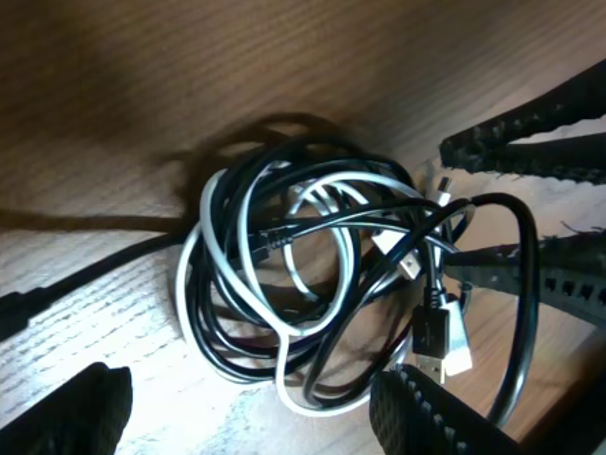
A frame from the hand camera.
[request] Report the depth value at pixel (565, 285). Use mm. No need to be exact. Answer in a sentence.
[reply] It's 153 mm away.
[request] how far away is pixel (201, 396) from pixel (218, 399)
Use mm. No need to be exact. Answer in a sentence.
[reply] My estimate is 8 mm.
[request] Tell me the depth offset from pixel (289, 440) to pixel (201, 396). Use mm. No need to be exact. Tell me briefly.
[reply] Estimated -30 mm.
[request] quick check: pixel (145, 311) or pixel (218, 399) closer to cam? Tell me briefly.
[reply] Closer: pixel (145, 311)
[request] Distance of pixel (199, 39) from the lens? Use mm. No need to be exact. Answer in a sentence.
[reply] I'd say 146 mm.
